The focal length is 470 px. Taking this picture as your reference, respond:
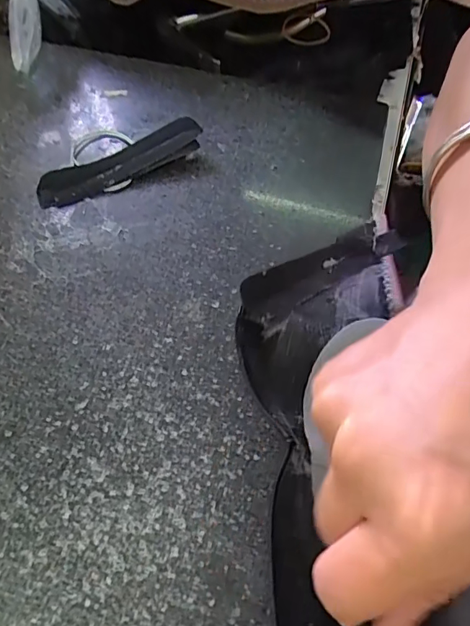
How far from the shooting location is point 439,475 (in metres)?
0.11

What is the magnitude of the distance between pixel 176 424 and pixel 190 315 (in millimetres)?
66

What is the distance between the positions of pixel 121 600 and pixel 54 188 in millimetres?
257

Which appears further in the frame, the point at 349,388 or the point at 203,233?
the point at 203,233

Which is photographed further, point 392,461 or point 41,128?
point 41,128

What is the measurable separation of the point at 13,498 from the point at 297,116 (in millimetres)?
323

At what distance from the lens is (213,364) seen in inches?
10.59

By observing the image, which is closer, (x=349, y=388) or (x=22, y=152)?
(x=349, y=388)

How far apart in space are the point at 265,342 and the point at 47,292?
0.15 m

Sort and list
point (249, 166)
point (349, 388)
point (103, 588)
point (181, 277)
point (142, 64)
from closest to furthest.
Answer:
point (349, 388)
point (103, 588)
point (181, 277)
point (249, 166)
point (142, 64)

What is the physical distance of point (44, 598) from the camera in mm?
214

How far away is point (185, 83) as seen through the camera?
0.40 m

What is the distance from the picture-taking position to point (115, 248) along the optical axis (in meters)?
0.31

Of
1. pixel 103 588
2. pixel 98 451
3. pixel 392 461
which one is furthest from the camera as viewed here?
pixel 98 451

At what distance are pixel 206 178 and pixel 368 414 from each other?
9.98 inches

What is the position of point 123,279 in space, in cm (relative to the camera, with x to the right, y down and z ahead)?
(-7.0, -2.1, 29.6)

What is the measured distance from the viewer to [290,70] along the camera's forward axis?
41.5cm

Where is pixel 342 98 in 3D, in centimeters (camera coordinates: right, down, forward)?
(8.7, -17.4, 38.2)

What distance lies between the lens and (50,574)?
21.9 centimetres

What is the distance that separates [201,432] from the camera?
0.25 m

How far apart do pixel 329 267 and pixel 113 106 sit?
0.23 m

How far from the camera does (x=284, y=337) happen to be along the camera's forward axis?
243mm

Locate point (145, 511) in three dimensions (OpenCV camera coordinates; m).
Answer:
(-0.044, 0.098, 0.232)
